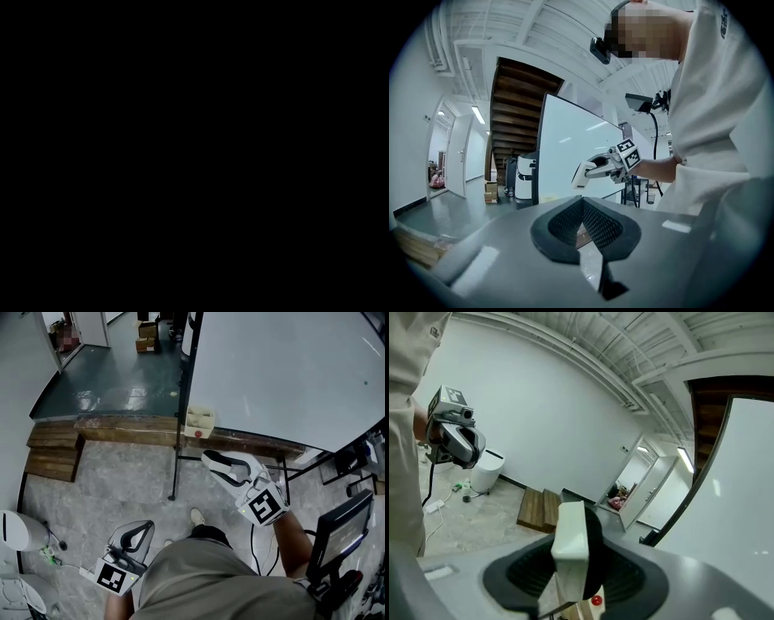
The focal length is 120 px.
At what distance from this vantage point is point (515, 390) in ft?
5.80

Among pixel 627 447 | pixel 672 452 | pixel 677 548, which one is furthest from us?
pixel 672 452

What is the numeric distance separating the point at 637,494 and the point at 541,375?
332.0cm

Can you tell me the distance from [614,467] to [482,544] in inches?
102.36

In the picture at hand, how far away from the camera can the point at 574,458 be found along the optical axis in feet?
7.78

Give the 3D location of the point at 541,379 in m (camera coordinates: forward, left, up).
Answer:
(1.845, 0.664, 1.497)

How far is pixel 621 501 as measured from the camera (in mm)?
3663

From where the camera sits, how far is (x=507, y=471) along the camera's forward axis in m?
2.10

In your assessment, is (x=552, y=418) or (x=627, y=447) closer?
(x=552, y=418)

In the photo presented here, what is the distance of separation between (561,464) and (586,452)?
20.93 inches

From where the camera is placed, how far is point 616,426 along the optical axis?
243.9 cm

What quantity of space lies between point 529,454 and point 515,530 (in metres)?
1.32

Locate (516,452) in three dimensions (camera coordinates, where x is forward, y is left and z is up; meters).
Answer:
(2.055, 1.177, 0.247)

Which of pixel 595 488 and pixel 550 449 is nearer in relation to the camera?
pixel 550 449

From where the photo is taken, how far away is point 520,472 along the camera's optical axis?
2.18 metres

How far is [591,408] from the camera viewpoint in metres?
2.21

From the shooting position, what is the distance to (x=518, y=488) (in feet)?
7.11

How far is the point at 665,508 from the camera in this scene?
11.320 ft

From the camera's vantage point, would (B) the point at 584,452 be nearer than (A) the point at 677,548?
No

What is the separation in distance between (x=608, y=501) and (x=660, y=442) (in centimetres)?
228.0

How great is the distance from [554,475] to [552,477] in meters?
0.07

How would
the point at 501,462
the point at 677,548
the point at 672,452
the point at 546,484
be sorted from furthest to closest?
the point at 672,452 → the point at 546,484 → the point at 501,462 → the point at 677,548

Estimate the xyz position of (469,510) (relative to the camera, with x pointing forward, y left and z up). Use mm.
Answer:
(1069, 1320, -504)
